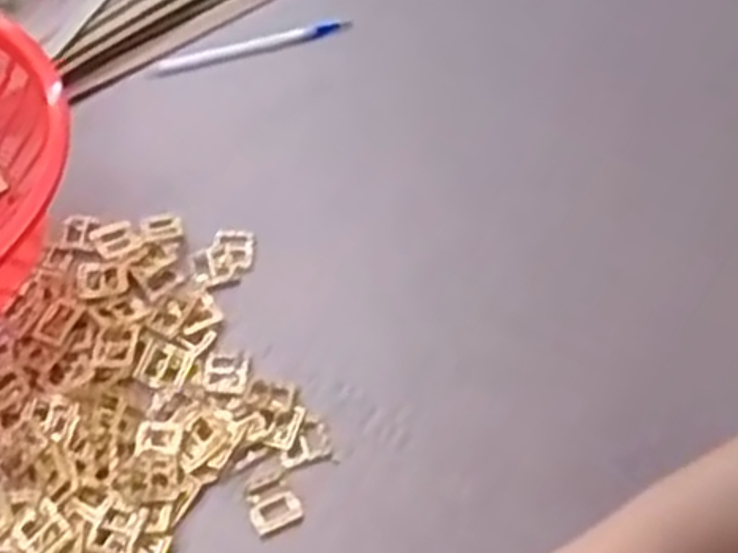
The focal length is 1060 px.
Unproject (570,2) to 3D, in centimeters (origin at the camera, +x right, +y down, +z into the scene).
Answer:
(11.1, -15.1, 58.1)

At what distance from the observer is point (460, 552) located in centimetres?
42.3

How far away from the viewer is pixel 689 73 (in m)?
0.565

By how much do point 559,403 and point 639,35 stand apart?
0.228m

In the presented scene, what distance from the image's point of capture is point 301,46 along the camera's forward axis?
0.558 meters

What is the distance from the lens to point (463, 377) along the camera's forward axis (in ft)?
1.514

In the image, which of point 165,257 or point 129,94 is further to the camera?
point 129,94

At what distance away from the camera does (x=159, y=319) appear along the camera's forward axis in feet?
1.529

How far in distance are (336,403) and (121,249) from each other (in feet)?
0.410

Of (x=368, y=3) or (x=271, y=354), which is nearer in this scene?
(x=271, y=354)

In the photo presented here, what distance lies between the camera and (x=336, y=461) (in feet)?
1.433

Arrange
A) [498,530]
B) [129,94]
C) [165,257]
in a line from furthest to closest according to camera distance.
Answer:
[129,94]
[165,257]
[498,530]

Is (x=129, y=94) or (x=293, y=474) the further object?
(x=129, y=94)

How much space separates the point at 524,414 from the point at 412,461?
5.3 centimetres

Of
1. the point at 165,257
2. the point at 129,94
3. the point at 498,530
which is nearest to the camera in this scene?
the point at 498,530

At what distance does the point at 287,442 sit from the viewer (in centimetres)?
43.7

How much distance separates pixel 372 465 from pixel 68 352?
0.455 feet

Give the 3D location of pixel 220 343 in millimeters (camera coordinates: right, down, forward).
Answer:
(-65, 29, 463)

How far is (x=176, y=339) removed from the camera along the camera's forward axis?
46.1 centimetres

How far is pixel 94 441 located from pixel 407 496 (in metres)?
0.129

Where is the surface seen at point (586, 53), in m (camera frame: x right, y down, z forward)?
(0.118, -0.122, 0.578)

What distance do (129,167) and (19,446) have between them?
0.154 m

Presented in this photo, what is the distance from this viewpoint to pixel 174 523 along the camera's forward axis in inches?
16.56
